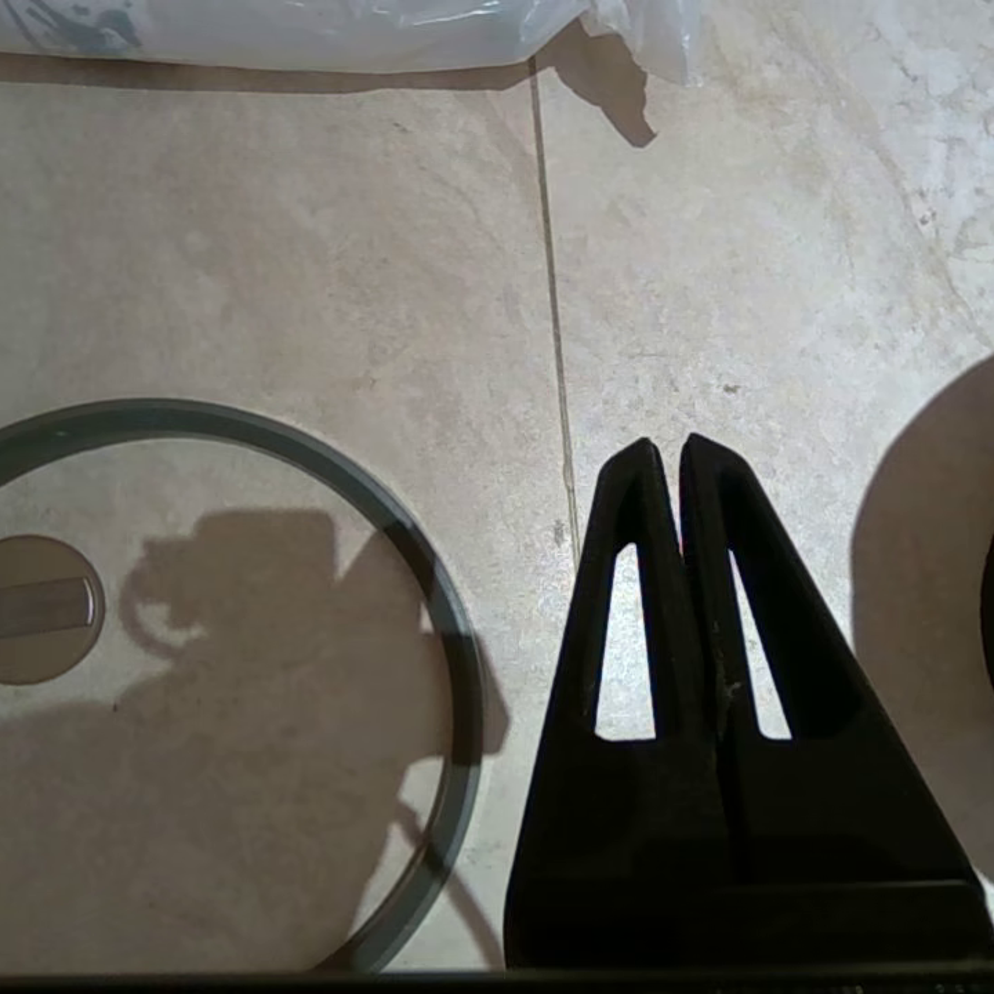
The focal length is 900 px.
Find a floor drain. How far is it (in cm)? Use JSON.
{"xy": [22, 612], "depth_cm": 34.9}
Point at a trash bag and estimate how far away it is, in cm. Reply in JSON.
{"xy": [453, 43], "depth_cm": 36.3}
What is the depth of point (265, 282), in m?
0.38
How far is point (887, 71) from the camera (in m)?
0.42
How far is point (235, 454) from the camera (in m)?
0.37
